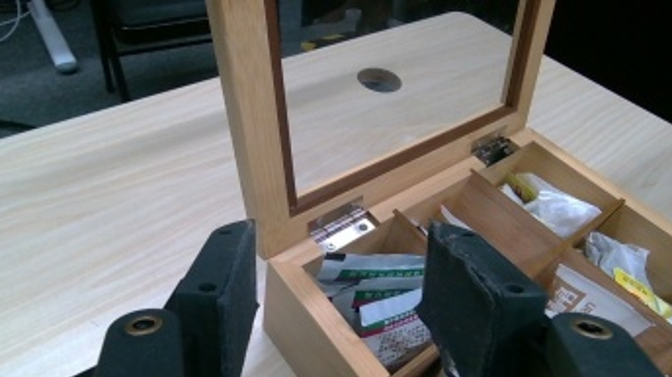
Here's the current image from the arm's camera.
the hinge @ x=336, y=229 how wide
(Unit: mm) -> Something like 18mm.
